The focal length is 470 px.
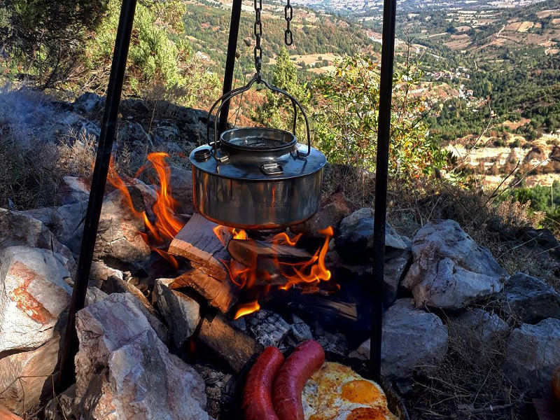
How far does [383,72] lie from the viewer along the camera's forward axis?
93.4 inches

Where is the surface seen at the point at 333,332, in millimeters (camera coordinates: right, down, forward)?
(385, 884, 3391)

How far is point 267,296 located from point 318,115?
5.60 meters

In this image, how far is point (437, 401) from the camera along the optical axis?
9.83ft

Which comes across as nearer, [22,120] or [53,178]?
[53,178]

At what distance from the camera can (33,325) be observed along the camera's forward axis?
8.73 feet

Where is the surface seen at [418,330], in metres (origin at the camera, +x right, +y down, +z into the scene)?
(0.95, 0.83, 3.23)

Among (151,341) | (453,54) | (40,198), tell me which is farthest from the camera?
(453,54)

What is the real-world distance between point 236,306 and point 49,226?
1.72 m

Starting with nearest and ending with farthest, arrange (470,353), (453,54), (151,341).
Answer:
(151,341), (470,353), (453,54)

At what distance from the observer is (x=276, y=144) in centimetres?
237

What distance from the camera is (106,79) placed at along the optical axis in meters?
12.4

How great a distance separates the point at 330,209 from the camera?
4.02 metres

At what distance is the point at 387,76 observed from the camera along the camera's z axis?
7.80ft

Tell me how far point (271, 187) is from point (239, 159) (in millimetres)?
230

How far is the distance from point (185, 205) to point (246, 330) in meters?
1.66

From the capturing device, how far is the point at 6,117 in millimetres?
6309

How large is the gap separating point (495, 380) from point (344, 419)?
1.18 m

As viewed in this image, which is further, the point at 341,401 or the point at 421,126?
the point at 421,126

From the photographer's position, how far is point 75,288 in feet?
8.40

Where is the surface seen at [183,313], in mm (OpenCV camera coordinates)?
(-619, 664, 3027)

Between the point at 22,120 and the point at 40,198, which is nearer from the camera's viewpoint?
the point at 40,198

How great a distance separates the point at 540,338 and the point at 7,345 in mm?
3240
